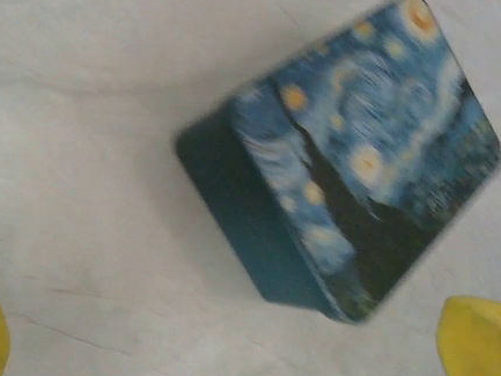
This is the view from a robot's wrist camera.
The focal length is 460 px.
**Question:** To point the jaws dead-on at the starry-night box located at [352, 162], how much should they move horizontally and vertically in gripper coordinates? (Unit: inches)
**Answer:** The gripper should go 2.7 inches to the right and 1.4 inches down.

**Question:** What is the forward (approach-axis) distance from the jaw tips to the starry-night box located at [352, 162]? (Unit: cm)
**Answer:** 13.9 centimeters along the approach axis.

